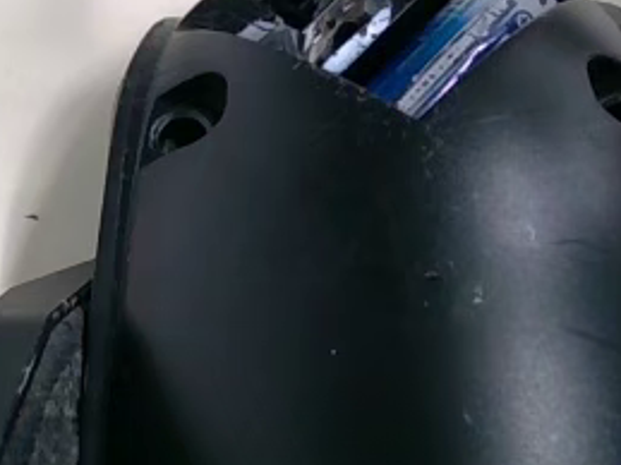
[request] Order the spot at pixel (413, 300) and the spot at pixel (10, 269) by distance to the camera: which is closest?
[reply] The spot at pixel (413, 300).
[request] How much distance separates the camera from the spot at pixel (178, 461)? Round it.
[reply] 0.07 m.
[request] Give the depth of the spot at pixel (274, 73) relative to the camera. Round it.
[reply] 0.09 m.
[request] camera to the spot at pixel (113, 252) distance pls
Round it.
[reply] 0.08 m.
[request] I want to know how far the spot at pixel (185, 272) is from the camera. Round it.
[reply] 0.08 m.
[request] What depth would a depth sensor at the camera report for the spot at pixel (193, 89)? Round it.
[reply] 0.09 m.
